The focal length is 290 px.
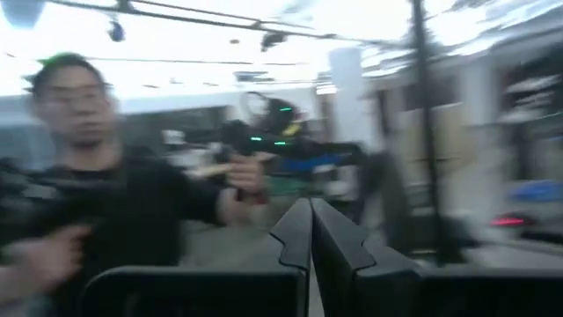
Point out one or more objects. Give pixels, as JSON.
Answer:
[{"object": "person", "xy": [80, 177]}]

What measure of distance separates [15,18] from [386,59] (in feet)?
14.749

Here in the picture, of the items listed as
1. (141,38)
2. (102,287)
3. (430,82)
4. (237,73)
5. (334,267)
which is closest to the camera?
(102,287)

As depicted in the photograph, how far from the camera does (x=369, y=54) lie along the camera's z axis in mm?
4174

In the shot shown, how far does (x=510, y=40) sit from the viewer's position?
3.389 m

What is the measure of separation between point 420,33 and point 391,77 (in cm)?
387.8

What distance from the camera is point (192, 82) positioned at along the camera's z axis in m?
3.961

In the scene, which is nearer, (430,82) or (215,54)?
(430,82)

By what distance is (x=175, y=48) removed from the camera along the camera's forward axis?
149.13 inches

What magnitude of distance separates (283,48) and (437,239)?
3949mm

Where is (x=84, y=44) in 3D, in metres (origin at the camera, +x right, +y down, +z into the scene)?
(-2.412, -1.404, 3.437)

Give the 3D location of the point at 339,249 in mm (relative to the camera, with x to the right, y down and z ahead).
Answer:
(14, 21, 68)

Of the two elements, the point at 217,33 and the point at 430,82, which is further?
the point at 217,33

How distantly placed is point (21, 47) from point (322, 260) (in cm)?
428.3

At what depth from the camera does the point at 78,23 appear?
133.15 inches

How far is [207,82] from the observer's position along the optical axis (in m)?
4.030

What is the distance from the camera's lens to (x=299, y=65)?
4187mm

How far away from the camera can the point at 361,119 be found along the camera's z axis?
4273mm
